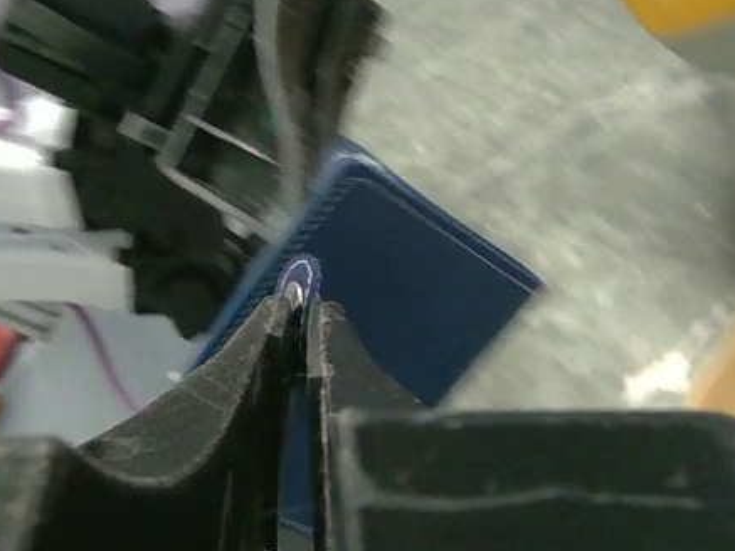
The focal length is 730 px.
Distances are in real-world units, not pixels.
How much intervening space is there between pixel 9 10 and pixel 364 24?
15.9 centimetres

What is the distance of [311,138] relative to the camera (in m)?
0.250

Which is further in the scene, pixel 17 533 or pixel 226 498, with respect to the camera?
pixel 226 498

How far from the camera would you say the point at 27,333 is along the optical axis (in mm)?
802

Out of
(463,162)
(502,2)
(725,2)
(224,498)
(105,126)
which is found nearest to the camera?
(224,498)

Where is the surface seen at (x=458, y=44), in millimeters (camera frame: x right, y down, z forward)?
(73, -188, 586)

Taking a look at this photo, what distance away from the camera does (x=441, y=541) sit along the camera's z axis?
0.108 feet

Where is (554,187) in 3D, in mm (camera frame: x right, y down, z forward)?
(119, -57, 473)

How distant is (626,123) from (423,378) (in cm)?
30.1

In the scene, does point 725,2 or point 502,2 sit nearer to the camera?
point 725,2

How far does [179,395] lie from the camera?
0.098 m

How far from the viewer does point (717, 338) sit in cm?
37.6

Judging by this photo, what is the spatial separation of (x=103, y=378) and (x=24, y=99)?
14.68 inches

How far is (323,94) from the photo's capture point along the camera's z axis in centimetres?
26.6

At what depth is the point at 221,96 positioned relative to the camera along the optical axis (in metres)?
0.277

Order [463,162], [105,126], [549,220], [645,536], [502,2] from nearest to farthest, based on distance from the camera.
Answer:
[645,536], [105,126], [549,220], [463,162], [502,2]

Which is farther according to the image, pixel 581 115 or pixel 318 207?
pixel 581 115

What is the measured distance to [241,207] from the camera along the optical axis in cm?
25.8

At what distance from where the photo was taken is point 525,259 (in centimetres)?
46.4

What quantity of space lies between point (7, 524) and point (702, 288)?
1.321ft

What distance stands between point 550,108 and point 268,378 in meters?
0.426

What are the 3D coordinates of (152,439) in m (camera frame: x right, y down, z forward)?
(-0.024, 0.018, 0.081)

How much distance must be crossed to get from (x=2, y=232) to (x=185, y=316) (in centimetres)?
12.3
